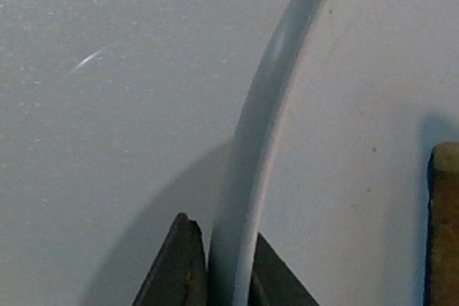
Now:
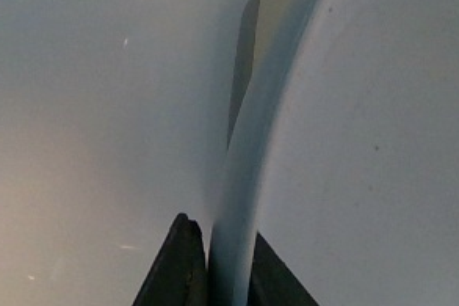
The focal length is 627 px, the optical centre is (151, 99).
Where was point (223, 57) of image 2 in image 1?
out of view
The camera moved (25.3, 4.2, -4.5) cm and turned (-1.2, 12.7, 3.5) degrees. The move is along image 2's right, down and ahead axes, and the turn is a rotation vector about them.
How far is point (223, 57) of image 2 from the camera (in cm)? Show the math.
In image 1: out of view, so can't triangulate
Depth ≈ 48.7 cm
